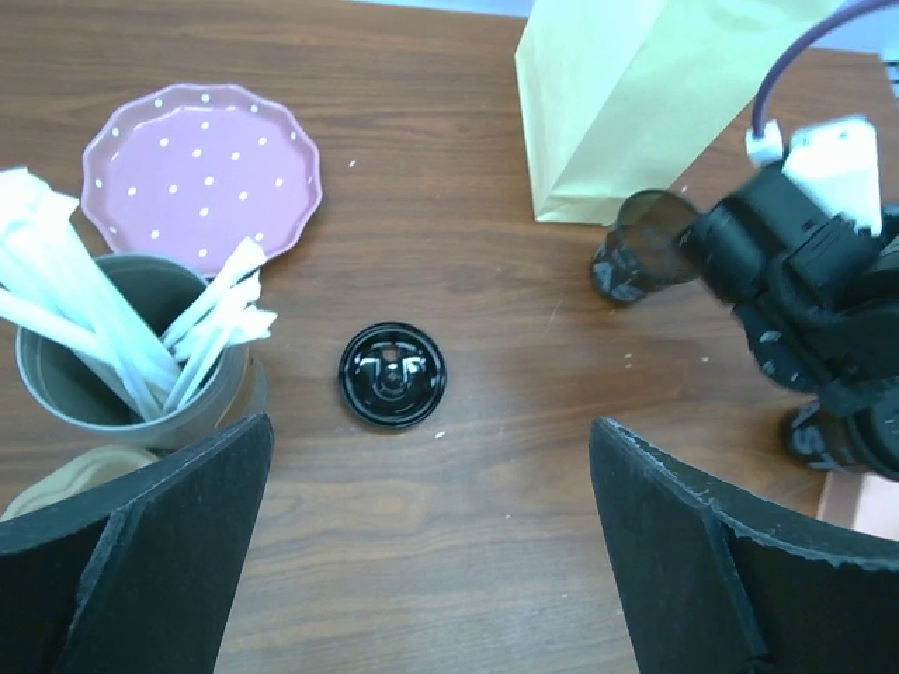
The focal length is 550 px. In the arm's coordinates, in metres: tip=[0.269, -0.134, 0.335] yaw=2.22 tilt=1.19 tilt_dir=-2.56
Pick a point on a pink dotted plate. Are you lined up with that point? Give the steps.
Pink dotted plate: pixel (198, 167)
Spot straight below the gripper: (375, 500)
Error right in the image ≈ -0.173 m
Error up in the image ≈ 0.285 m
Image right, in the arm's axes = (cos(yaw), sin(yaw)) = (cos(2.22), sin(2.22)) = (-0.605, 0.797)
Image up, in the arm's axes = (-sin(yaw), cos(yaw)) = (-0.797, -0.605)
Move = error right × image right + error up × image up = -0.173 × (-0.605, 0.797) + 0.285 × (-0.797, -0.605) = (-0.122, -0.310) m
New position = tip + move = (0.269, -0.134) + (-0.122, -0.310) = (0.147, -0.444) m
Distance to move = √((-0.122)² + (-0.310)²) = 0.333 m
Lined up (within 0.02 m)? 0.333 ≥ 0.02, so no
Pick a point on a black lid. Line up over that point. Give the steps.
Black lid: pixel (391, 375)
Spot straight below the gripper: (375, 500)
Error right in the image ≈ 0.008 m
Error up in the image ≈ 0.102 m
Image right, in the arm's axes = (cos(yaw), sin(yaw)) = (cos(2.22), sin(2.22)) = (-0.605, 0.797)
Image up, in the arm's axes = (-sin(yaw), cos(yaw)) = (-0.797, -0.605)
Move = error right × image right + error up × image up = 0.008 × (-0.605, 0.797) + 0.102 × (-0.797, -0.605) = (-0.086, -0.055) m
New position = tip + move = (0.269, -0.134) + (-0.086, -0.055) = (0.183, -0.189) m
Distance to move = √((-0.086)² + (-0.055)²) = 0.102 m
Lined up to begin with (within 0.02 m)? 0.102 ≥ 0.02, so no
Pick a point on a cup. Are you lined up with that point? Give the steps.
Cup: pixel (638, 274)
Spot straight below the gripper: (375, 500)
Error right in the image ≈ 0.203 m
Error up in the image ≈ 0.177 m
Image right, in the arm's axes = (cos(yaw), sin(yaw)) = (cos(2.22), sin(2.22)) = (-0.605, 0.797)
Image up, in the arm's axes = (-sin(yaw), cos(yaw)) = (-0.797, -0.605)
Move = error right × image right + error up × image up = 0.203 × (-0.605, 0.797) + 0.177 × (-0.797, -0.605) = (-0.264, 0.055) m
New position = tip + move = (0.269, -0.134) + (-0.264, 0.055) = (0.005, -0.079) m
Distance to move = √((-0.264)² + 0.055²) = 0.270 m
Lined up (within 0.02 m)? 0.270 ≥ 0.02, so no
